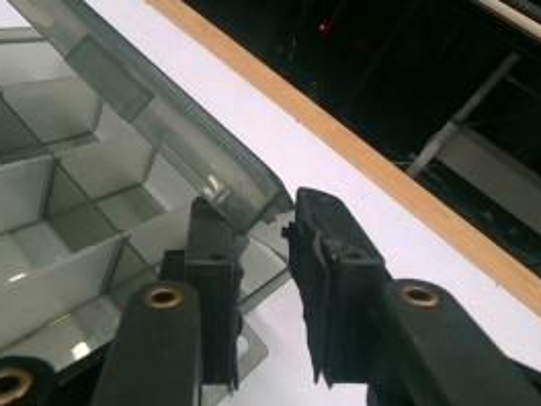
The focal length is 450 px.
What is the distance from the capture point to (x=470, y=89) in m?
1.79

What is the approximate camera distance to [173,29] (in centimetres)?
41.7

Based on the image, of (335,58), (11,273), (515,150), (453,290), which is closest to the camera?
(11,273)

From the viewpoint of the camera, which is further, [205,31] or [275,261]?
[205,31]

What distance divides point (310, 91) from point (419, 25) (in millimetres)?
524

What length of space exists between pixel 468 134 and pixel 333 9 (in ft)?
2.57

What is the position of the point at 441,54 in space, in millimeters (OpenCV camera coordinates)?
(650, -570, 1769)

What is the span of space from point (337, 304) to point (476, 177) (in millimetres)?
1666

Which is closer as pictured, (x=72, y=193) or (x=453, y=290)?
(x=72, y=193)

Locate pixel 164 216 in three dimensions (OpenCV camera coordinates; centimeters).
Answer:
(-4.4, 0.6, 18.3)

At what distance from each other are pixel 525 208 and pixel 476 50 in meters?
0.62

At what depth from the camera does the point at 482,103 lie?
5.159ft

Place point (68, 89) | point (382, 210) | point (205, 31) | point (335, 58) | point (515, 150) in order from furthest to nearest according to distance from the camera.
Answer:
1. point (335, 58)
2. point (515, 150)
3. point (205, 31)
4. point (382, 210)
5. point (68, 89)

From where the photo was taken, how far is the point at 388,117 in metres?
1.98

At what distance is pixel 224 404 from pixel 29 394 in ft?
0.47

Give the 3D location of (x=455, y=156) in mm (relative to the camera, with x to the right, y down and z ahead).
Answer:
(632, -159, 1598)

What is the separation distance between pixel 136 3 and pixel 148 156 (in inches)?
10.42

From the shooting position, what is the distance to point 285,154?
1.126ft

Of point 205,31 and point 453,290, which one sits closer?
point 453,290

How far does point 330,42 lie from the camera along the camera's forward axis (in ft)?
6.47

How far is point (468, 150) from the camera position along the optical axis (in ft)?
5.14

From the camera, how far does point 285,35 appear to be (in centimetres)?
163.2

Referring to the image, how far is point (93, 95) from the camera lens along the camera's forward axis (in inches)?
9.35
